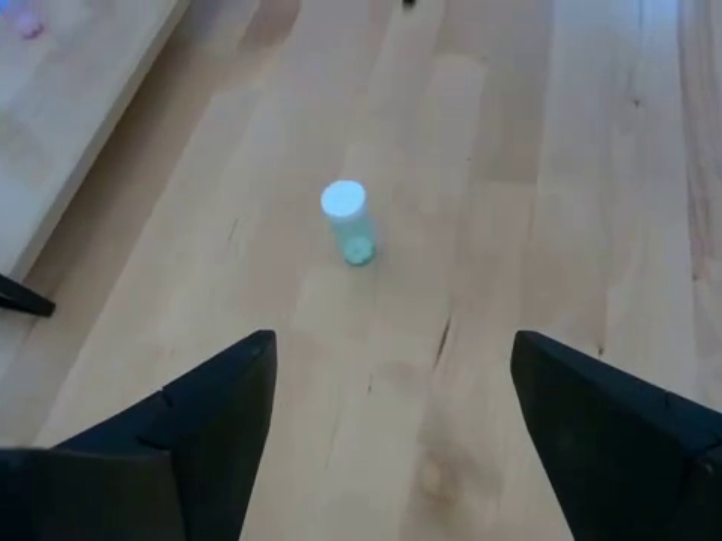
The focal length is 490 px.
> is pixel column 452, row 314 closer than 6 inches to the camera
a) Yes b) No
b
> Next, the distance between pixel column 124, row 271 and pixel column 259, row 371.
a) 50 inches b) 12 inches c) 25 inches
b
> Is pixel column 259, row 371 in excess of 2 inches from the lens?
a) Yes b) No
a
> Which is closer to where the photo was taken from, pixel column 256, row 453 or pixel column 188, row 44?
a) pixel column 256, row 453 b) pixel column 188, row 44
a
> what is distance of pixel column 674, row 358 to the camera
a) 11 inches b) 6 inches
a
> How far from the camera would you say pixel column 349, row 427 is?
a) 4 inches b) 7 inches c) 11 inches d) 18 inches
c
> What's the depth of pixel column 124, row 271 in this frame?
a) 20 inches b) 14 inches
b
